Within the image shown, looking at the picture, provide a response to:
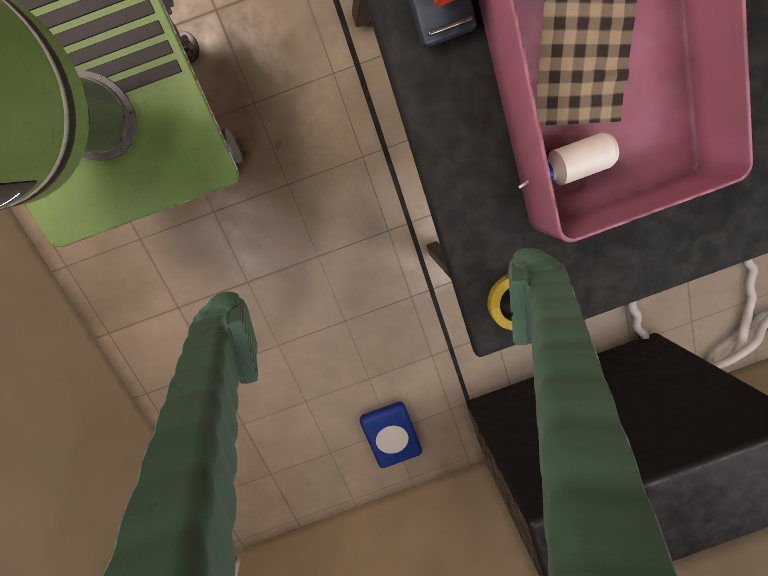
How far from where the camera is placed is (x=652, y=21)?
0.788 metres

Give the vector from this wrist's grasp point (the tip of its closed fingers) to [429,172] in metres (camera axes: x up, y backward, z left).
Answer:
(0.241, -0.607, -0.094)

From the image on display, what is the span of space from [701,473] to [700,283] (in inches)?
37.58

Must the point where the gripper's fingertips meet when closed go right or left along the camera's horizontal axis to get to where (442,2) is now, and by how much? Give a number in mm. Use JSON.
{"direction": "right", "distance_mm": 98}

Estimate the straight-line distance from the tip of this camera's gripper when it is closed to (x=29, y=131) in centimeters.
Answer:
62.9

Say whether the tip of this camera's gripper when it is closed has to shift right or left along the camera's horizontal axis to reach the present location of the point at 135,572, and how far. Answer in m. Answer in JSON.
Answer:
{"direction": "left", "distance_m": 0.042}

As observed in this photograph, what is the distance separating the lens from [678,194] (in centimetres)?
80.1

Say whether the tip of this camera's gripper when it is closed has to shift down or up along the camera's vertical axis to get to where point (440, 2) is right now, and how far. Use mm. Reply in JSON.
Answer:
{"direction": "up", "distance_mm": 475}

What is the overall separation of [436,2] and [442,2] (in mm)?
12

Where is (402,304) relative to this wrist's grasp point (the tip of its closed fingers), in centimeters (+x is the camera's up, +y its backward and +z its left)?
(-6.1, -154.7, -8.1)

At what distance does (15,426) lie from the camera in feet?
4.080

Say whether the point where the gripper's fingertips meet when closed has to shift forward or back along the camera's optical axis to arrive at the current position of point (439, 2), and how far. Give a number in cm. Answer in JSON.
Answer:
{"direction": "forward", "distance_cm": 45.1}

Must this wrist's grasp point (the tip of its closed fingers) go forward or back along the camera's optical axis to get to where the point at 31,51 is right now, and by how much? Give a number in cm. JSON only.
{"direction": "forward", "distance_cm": 34.6}

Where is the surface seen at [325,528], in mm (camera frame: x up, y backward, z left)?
(-1164, -2026, 283)

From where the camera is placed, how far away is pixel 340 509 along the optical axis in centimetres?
208.0

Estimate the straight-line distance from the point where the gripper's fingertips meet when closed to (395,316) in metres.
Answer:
1.566

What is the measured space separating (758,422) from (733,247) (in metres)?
0.771

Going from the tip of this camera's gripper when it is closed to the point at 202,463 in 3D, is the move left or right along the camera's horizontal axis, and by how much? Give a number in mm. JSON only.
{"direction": "left", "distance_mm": 43}

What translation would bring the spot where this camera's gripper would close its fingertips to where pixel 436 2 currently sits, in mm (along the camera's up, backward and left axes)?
(481, -458, -89)

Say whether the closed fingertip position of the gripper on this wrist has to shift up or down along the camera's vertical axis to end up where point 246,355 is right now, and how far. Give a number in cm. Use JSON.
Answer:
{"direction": "down", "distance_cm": 2.3}
